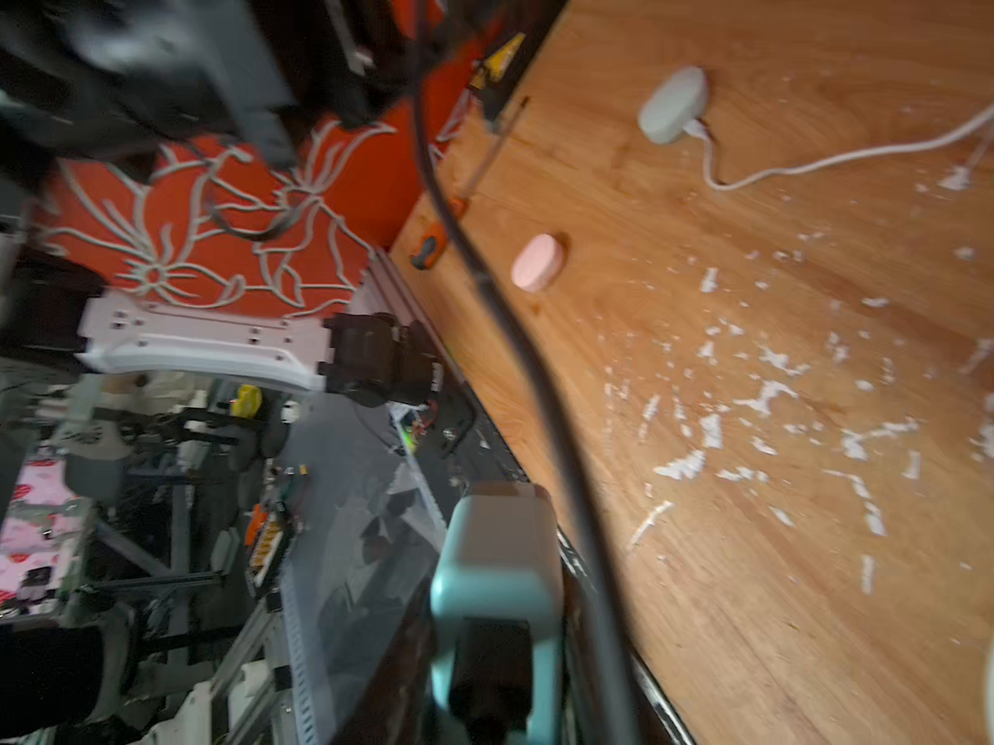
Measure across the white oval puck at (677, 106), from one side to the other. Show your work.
True span: about 4.3 cm
Edge pixels: (658, 87), (690, 120)
Apparent span = sqrt((690 - 658)^2 + (120 - 87)^2) = 46 px
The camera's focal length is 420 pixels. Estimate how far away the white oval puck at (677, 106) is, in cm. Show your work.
Distance from the camera = focal length * true span / apparent span = 420 * 4.3 / 46 = 39.3 cm
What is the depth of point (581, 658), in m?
0.076
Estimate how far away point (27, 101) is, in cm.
16.3
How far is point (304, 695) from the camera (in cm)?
58.1
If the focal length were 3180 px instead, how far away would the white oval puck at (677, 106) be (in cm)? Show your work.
Distance from the camera = focal length * true span / apparent span = 3180 * 4.3 / 46 = 297.3 cm
